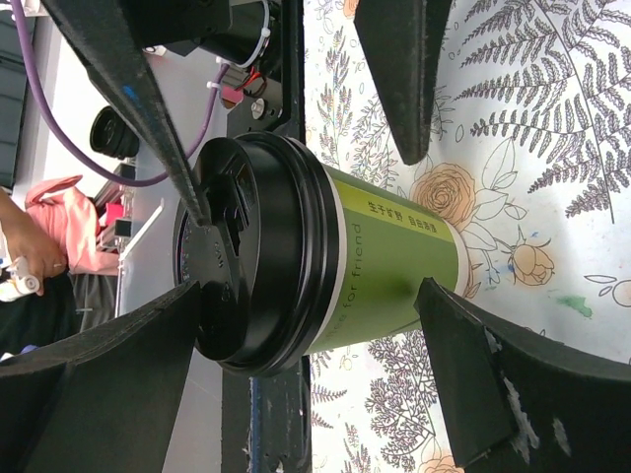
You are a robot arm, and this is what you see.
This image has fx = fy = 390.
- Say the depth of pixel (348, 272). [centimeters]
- 12.5 centimeters
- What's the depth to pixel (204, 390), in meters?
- 0.396 meters
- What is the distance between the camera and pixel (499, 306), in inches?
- 6.9 inches
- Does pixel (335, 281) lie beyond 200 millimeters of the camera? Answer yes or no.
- No
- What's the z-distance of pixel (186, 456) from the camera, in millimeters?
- 412 millimeters
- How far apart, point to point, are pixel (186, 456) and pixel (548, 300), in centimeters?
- 40.2 centimeters
